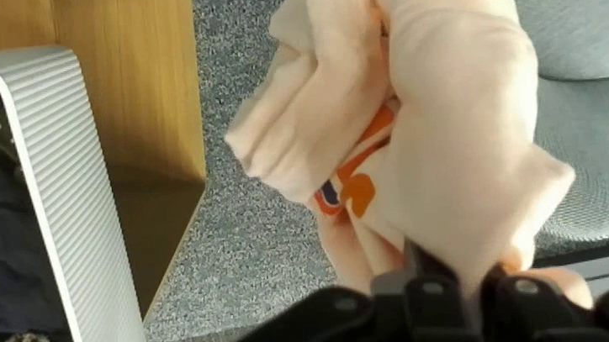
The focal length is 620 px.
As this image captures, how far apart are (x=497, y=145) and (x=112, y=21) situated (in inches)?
44.83

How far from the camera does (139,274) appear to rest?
34.95 inches

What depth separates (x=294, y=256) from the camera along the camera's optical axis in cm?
134.0

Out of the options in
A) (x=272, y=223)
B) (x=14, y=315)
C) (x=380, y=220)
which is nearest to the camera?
(x=380, y=220)

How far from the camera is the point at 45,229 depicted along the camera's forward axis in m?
0.429

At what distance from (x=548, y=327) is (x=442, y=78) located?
0.076 m

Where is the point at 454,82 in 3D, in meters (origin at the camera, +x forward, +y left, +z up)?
(0.161, -0.040, 0.023)

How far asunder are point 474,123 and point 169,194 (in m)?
1.099

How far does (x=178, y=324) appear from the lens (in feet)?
4.584

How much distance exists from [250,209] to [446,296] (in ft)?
3.921

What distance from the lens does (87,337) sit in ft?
1.546

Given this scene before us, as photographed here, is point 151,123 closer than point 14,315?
No

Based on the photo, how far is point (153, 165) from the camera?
4.141ft

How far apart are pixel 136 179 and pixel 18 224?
789 millimetres

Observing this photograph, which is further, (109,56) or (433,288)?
(109,56)

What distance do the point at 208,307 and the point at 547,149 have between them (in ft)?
3.352

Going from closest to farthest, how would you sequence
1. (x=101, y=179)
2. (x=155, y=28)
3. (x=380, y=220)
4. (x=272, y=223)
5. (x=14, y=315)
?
(x=380, y=220)
(x=14, y=315)
(x=101, y=179)
(x=155, y=28)
(x=272, y=223)

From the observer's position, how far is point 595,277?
1.308 metres

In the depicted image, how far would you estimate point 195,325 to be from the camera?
4.580 feet

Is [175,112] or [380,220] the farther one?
[175,112]

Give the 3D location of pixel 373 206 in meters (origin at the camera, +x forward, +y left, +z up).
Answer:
(0.171, -0.019, -0.010)

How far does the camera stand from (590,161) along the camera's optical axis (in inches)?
21.35

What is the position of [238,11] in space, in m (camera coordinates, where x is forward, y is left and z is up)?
(1.188, 0.125, 0.305)
